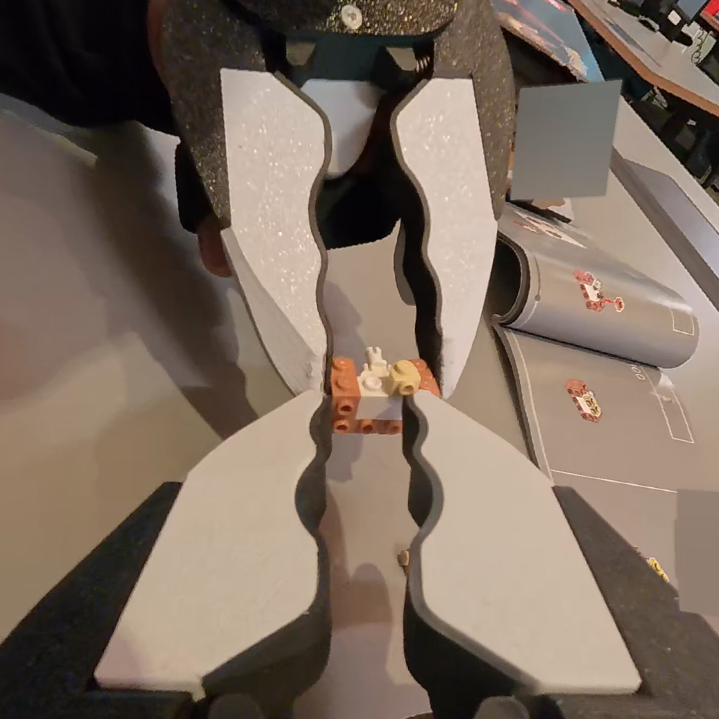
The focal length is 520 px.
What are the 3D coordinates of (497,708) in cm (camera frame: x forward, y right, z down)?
(5.4, 1.6, 4.1)

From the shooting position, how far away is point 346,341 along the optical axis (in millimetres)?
247

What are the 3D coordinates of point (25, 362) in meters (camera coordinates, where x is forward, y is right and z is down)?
(0.180, -0.114, 0.003)

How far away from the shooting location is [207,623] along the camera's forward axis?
65mm

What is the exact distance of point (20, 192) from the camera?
23.3cm

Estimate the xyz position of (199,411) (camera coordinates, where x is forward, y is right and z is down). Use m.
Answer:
(0.192, -0.059, 0.021)

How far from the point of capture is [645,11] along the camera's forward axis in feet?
10.16

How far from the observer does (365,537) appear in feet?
0.59

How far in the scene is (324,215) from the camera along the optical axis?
7.68 inches

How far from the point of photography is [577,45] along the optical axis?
515 millimetres

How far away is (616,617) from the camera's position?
0.07 m

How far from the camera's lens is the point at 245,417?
197mm
